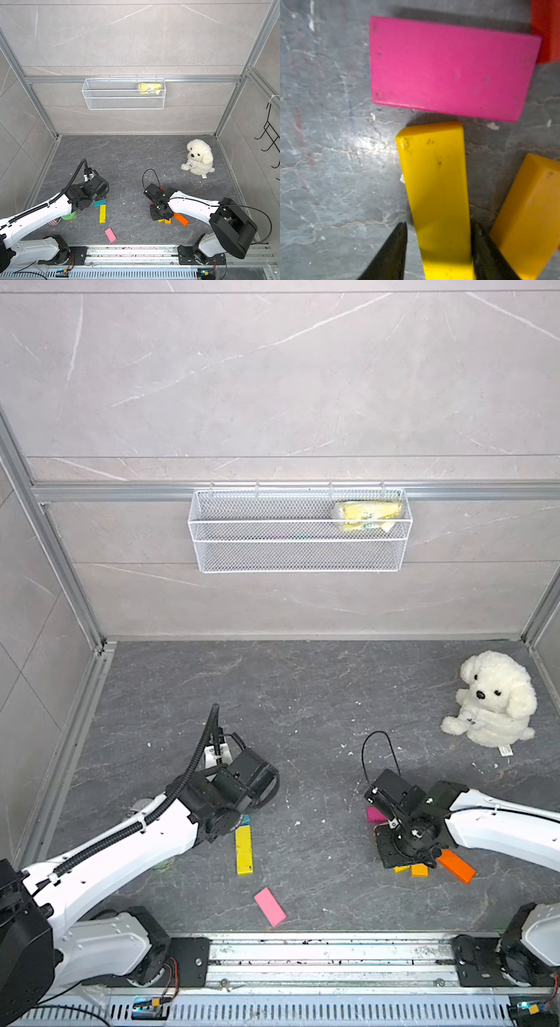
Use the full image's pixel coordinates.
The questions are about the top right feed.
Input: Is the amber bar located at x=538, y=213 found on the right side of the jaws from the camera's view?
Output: Yes.
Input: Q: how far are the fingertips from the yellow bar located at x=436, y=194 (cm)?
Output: 3.3 cm.
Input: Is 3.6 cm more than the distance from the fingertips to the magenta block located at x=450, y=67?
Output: No.
